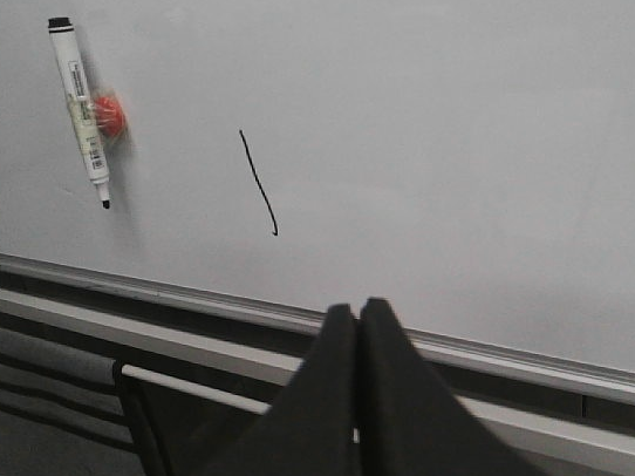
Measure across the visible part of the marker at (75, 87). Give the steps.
True size ≈ 13.6 cm
Edges: (58, 18), (105, 208)
Apparent size = √((105 − 58)² + (208 − 18)²) = 196 px
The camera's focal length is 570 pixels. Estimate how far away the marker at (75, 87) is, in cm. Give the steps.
Distance = focal length × true size / apparent size = 570 × 13.6 / 196 = 39.6 cm
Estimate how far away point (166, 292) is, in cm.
47.7
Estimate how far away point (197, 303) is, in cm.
46.2
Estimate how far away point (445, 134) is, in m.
0.31
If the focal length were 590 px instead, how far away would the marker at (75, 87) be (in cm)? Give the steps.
Distance = focal length × true size / apparent size = 590 × 13.6 / 196 = 40.9 cm
